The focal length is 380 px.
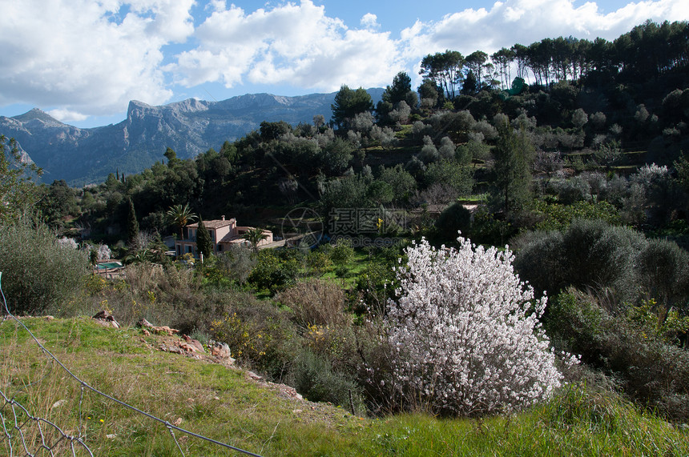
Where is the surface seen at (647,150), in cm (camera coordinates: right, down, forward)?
(2459, -630, 3108)

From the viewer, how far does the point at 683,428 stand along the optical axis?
3000mm

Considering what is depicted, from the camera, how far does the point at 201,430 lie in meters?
3.37

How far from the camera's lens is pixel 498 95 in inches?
1834

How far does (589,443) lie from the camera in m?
2.66

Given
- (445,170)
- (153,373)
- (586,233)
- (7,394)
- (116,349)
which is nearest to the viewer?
(7,394)

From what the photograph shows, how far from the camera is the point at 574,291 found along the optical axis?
26.3 feet

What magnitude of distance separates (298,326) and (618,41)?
53.5 m

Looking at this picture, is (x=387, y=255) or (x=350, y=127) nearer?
(x=387, y=255)

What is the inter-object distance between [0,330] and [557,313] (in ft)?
30.5

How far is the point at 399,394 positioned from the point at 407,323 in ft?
3.25

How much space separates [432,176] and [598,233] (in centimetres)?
2099

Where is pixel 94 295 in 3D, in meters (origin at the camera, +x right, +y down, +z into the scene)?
(-6.68, 1.80, 10.23)

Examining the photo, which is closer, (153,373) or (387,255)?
(153,373)

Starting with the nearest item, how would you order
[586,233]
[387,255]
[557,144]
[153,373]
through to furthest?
[153,373], [586,233], [387,255], [557,144]

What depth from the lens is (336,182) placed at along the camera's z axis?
27.3m

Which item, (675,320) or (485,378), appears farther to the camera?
(675,320)

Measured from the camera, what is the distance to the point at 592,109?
40.8 m

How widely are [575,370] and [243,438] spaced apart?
459 centimetres

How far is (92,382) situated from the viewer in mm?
4008

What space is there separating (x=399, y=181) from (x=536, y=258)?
20326mm

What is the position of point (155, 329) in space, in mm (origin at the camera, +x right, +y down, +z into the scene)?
(-3428, 1826, 6934)

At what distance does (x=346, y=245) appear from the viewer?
18641 mm
